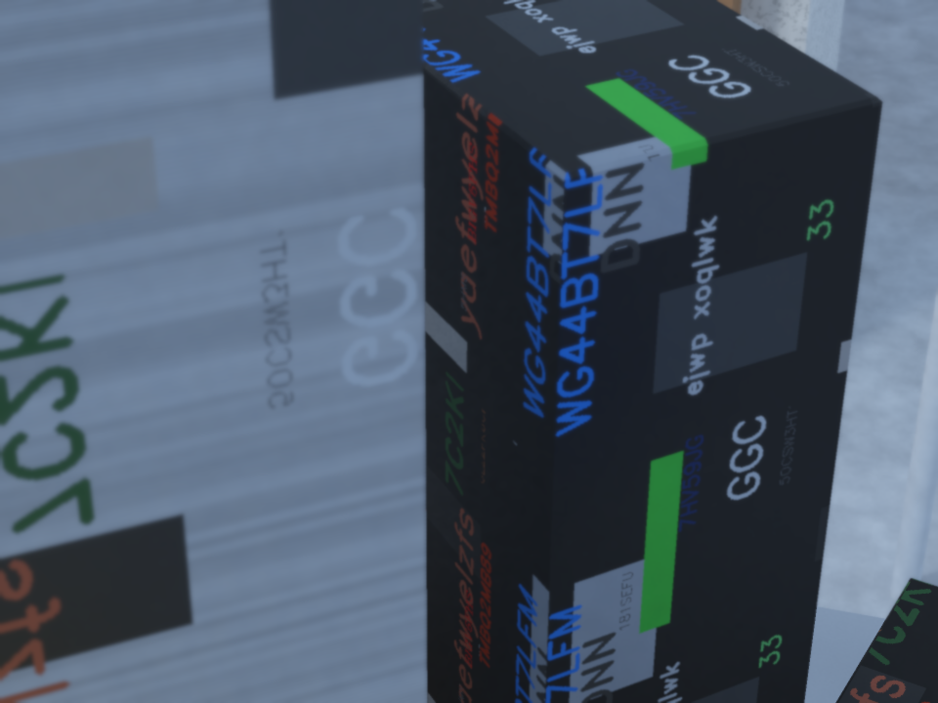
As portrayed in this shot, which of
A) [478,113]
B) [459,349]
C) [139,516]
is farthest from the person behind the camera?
[459,349]

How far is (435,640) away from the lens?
411 mm

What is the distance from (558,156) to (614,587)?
8.9 cm

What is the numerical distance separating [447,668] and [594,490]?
0.260 ft

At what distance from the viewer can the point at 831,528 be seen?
6.849 feet

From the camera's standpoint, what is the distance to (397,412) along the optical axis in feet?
0.83

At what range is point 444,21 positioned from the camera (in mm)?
361

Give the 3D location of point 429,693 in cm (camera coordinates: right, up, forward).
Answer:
(-0.8, -7.3, 42.2)

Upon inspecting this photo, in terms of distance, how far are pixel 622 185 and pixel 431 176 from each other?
5.0cm

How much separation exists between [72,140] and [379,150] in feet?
0.12

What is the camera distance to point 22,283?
222 millimetres

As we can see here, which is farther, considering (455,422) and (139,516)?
(455,422)

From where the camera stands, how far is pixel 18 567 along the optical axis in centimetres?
24.1

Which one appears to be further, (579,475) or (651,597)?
(651,597)

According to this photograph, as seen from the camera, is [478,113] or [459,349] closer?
[478,113]

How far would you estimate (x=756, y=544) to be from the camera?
0.38 meters

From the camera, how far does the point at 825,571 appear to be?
2.03 meters

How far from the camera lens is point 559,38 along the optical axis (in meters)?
0.35

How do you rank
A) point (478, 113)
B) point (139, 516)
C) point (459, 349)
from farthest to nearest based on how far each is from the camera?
point (459, 349) > point (478, 113) > point (139, 516)

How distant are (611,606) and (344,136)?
15.8 centimetres

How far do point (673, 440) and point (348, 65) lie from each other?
0.472 ft

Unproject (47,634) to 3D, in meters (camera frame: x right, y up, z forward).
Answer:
(-0.053, -0.036, 0.248)

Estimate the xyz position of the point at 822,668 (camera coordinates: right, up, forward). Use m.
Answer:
(0.093, -0.084, 0.522)
